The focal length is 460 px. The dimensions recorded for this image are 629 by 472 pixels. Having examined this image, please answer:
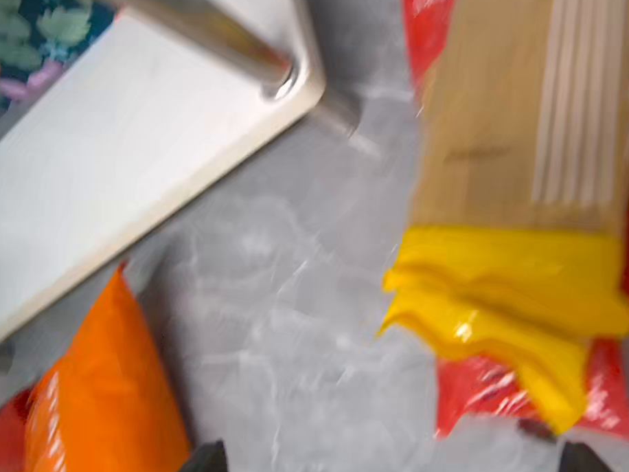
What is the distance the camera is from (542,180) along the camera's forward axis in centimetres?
15.3

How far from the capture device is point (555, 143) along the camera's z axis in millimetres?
154

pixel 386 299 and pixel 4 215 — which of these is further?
pixel 4 215

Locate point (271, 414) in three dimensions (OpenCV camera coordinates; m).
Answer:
(-0.024, 0.106, 0.311)

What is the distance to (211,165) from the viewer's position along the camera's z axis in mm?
304

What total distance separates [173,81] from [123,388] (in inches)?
7.86

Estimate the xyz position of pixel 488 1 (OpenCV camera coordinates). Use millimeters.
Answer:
(80, -100, 194)

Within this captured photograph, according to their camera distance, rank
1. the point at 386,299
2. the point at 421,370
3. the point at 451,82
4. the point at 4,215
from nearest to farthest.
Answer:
1. the point at 451,82
2. the point at 421,370
3. the point at 386,299
4. the point at 4,215

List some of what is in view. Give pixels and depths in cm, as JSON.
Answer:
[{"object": "yellow spaghetti pack", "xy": [534, 126], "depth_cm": 16.1}]

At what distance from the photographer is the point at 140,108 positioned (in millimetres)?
370

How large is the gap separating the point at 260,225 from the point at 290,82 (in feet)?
0.396

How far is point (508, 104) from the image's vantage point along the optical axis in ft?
0.559

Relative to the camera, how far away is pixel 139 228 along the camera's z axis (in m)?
0.351

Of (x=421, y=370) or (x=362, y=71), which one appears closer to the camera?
(x=421, y=370)

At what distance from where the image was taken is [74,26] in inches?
25.27

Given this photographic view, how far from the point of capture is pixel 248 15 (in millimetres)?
307

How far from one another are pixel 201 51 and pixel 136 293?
0.259 metres

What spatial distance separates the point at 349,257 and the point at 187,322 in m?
0.157
